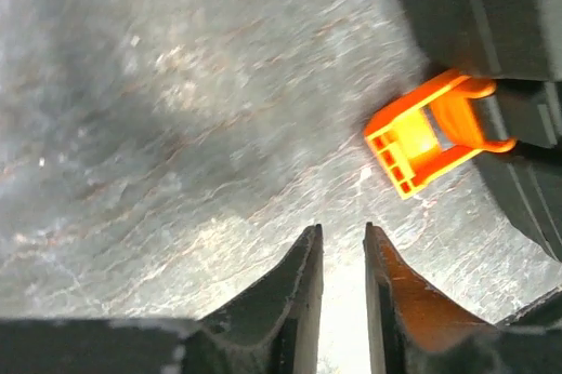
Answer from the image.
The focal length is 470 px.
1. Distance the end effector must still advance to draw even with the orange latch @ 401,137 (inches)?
around 1.9 inches
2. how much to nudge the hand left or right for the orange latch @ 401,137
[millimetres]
22 millimetres to the right
